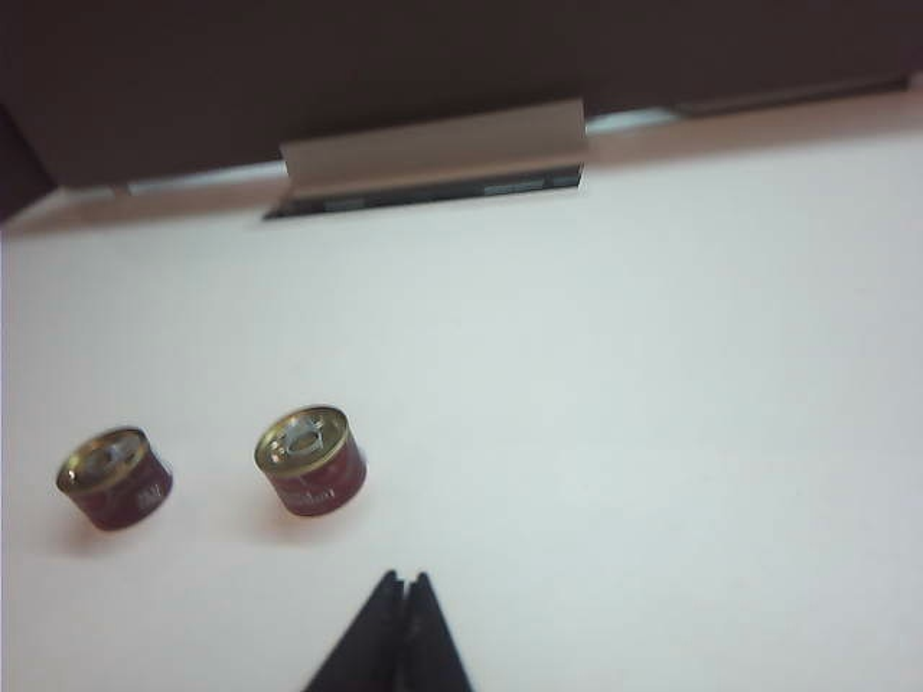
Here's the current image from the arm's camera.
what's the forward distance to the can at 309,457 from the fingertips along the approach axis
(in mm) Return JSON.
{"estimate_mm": 209}

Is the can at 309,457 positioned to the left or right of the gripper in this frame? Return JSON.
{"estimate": "left"}

